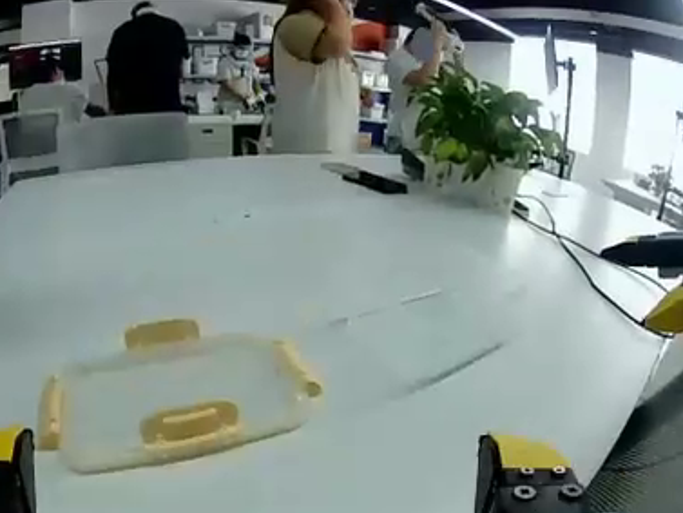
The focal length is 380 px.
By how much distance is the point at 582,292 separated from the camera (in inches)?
19.80

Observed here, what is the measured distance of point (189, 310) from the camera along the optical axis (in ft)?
1.14

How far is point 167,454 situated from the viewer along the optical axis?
0.19 metres

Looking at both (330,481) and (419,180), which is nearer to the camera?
(330,481)

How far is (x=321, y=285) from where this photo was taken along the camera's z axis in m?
0.43

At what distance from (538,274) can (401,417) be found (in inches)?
15.63

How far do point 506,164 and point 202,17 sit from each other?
5.73m

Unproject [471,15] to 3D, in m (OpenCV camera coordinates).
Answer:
(2.462, -4.033, 5.372)

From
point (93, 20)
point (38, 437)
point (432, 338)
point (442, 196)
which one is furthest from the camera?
point (93, 20)

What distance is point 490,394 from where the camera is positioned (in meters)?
0.29

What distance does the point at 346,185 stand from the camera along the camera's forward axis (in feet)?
2.94

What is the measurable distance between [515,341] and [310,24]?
1325 mm

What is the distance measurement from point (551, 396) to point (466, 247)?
34.2cm

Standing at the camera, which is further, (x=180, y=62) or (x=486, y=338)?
(x=180, y=62)

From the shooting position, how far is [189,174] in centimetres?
87.9

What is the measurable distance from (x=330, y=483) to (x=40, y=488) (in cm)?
17.8

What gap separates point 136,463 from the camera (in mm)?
183

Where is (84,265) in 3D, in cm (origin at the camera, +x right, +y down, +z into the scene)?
(-31.6, 1.1, 39.8)

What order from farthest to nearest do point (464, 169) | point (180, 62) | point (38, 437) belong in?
point (180, 62) > point (464, 169) > point (38, 437)

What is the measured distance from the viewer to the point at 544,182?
1479 millimetres

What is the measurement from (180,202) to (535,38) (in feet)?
22.48

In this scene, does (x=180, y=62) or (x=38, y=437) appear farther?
(x=180, y=62)

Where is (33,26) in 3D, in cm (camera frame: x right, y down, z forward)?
(-428.5, -352.5, 348.8)
